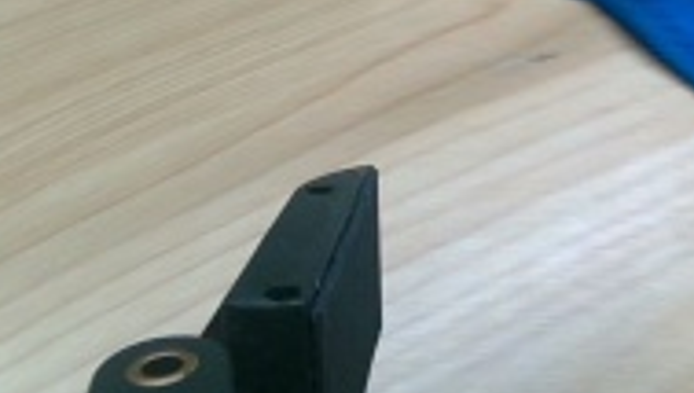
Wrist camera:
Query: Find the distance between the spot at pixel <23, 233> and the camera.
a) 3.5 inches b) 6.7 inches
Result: b
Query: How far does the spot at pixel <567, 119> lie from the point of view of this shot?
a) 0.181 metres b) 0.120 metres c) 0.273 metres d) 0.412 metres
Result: a
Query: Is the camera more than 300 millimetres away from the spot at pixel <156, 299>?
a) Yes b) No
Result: b
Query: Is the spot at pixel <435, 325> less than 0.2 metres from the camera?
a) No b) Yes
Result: b
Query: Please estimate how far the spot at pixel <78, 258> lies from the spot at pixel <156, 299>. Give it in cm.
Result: 1.9 centimetres
